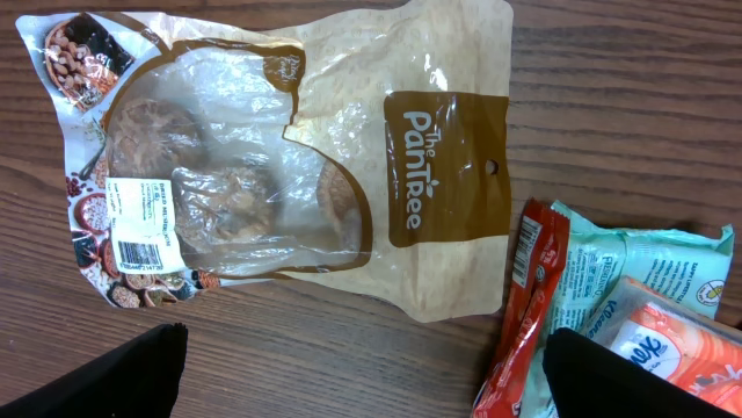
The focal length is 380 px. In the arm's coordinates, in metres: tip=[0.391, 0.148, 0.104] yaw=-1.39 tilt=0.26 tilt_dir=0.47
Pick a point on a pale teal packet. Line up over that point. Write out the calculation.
Pale teal packet: at (676, 260)
Spot straight below the gripper: (381, 251)
Offset right in the picture ≈ 0.125 m
Offset up in the picture ≈ 0.001 m
Picture right, in the arm's axes = (cos(yaw), sin(yaw)) = (cos(-1.39), sin(-1.39)) = (0.180, -0.984)
Picture up, in the arm's axes = (-sin(yaw), cos(yaw)) = (0.984, 0.180)
Move = offset right · picture right + offset up · picture up = 0.125 · (0.180, -0.984) + 0.001 · (0.984, 0.180) = (0.023, -0.123) m
Goal = tip + move = (0.391, 0.148) + (0.023, -0.123) = (0.414, 0.025) m
Distance to move = √(0.023² + (-0.123)²) = 0.125 m
Lined up before moving (within 0.02 m)? 0.125 ≥ 0.02, so no
